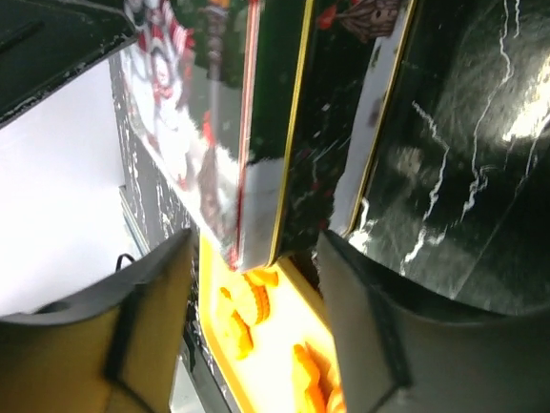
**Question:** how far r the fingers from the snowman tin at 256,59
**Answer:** 7.1 cm

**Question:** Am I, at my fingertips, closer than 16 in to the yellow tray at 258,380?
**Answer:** Yes

